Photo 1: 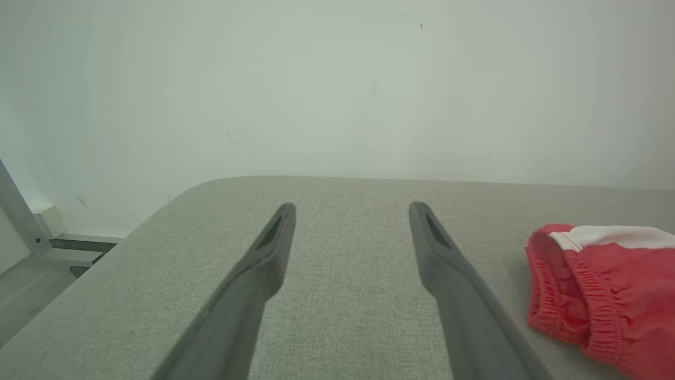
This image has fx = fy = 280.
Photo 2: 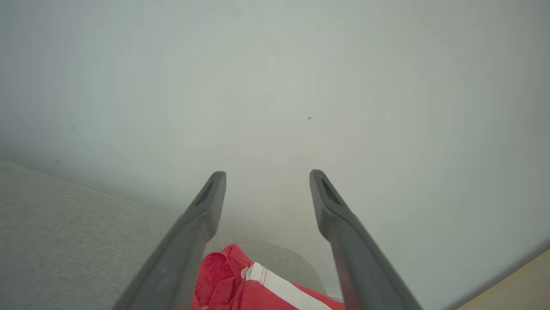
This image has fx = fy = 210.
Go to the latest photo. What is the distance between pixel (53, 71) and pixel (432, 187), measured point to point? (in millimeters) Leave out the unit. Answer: 770
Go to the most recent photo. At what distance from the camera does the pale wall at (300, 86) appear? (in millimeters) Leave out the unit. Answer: 370
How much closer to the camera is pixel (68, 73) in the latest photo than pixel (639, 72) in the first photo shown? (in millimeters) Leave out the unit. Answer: 185
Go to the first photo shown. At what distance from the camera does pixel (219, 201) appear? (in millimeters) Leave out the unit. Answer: 419
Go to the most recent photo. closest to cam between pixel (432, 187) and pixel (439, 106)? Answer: pixel (439, 106)
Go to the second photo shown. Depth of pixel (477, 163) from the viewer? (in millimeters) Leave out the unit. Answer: 442
